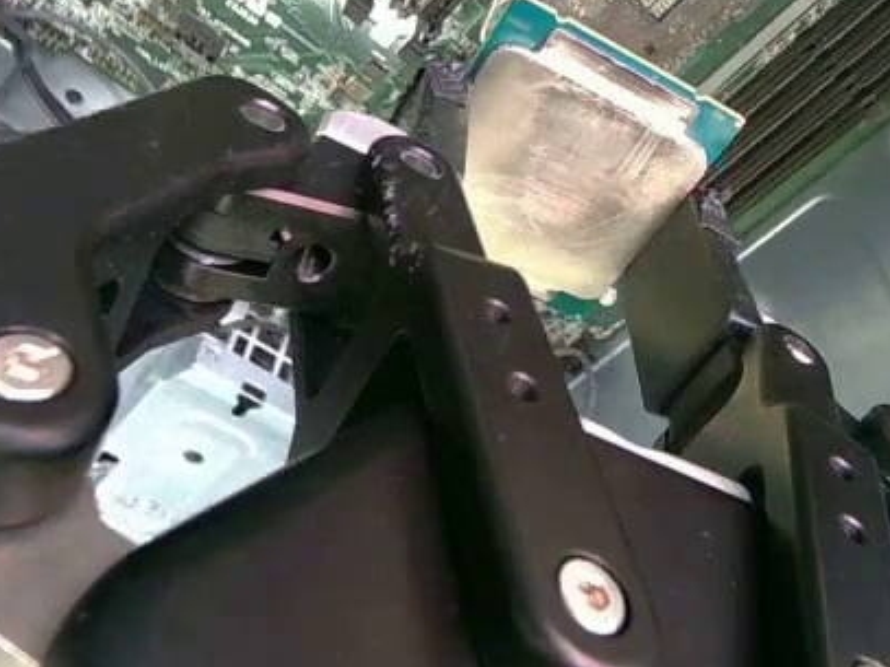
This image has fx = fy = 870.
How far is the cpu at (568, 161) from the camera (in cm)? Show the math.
Physical size: about 4.0 cm
Edges: (468, 102), (664, 218)
Size in the image = sqrt((664 - 468)^2 + (218 - 102)^2) = 228 px
Depth = focal length * physical size / size in the image = 870 * 4.0 / 228 = 15.3 cm
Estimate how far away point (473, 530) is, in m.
0.07
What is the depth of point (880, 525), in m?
0.09
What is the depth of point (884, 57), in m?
0.28
